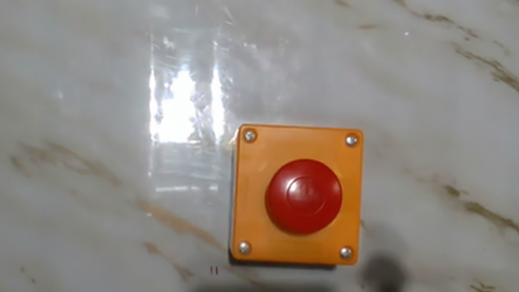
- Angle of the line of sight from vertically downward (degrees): 7 deg
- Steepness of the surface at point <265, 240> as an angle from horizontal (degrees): 8 deg
